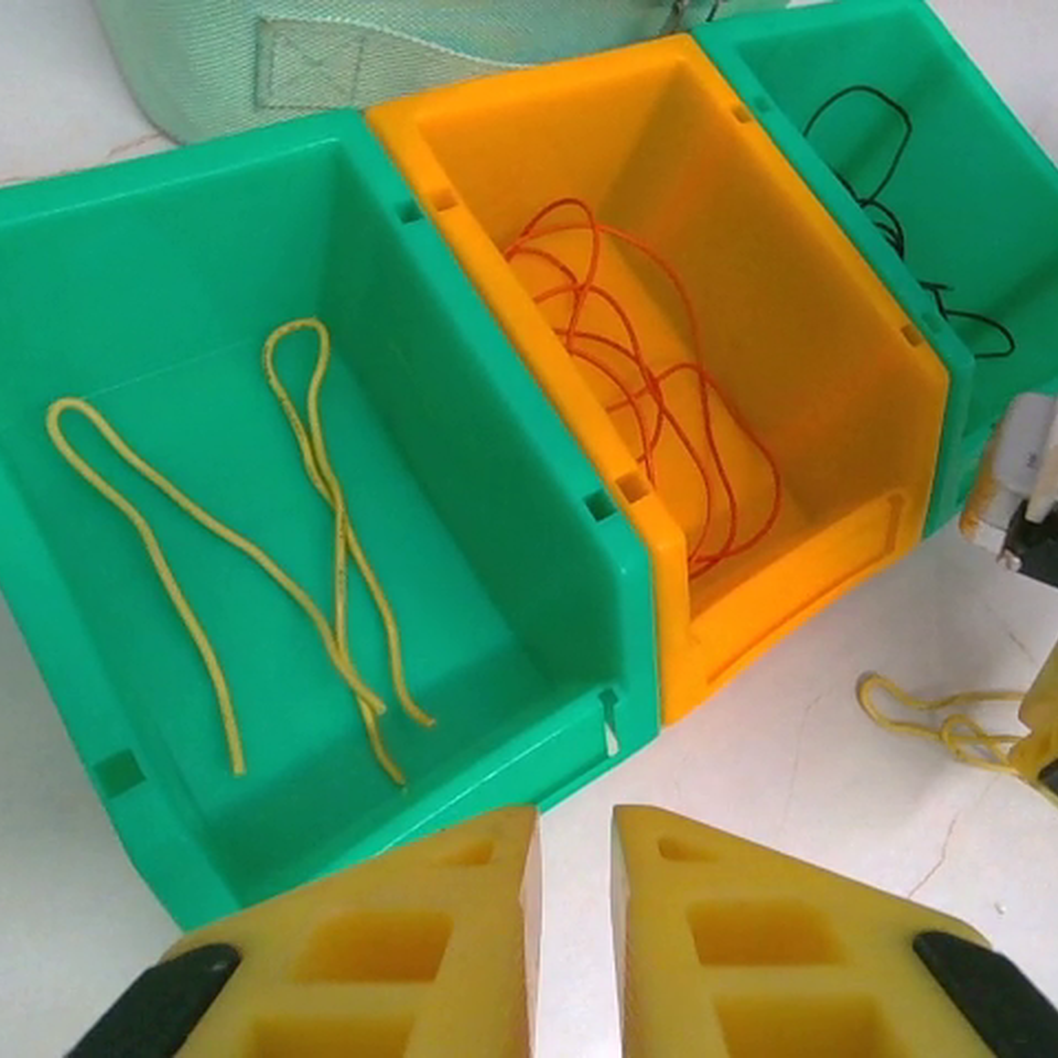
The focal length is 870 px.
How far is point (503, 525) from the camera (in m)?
0.234
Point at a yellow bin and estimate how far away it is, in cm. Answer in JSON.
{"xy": [827, 391], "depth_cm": 28.4}
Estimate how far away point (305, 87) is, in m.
0.270
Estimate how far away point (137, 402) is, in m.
0.250
